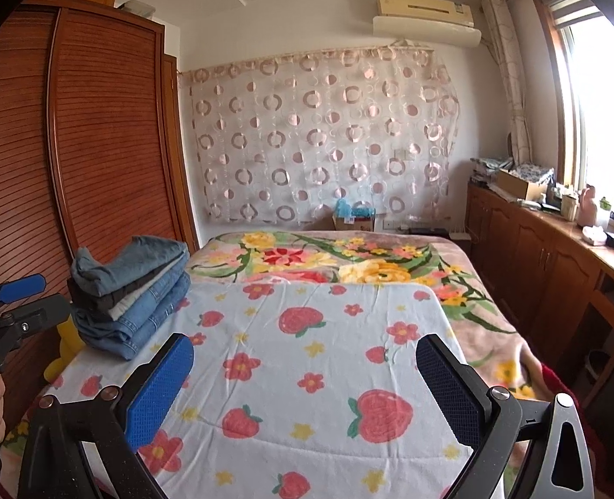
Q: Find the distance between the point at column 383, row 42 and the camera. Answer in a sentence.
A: The camera is 1.632 metres from the point at column 383, row 42.
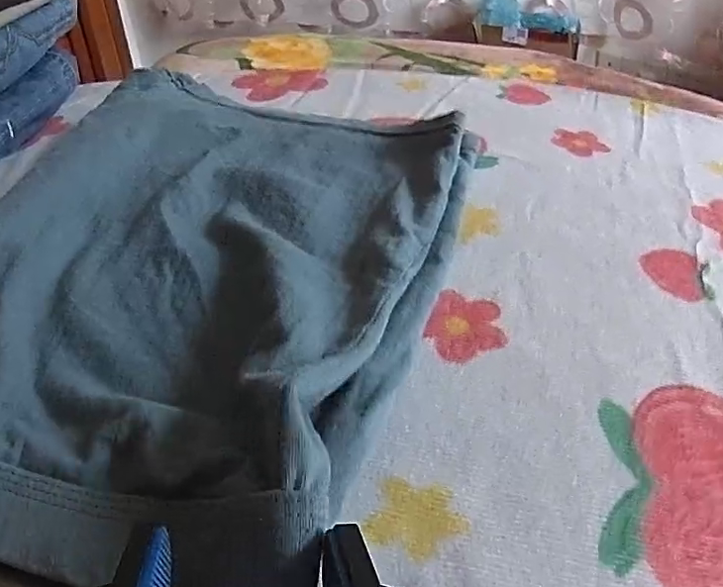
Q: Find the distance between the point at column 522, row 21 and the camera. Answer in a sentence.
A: The camera is 1.784 metres from the point at column 522, row 21.
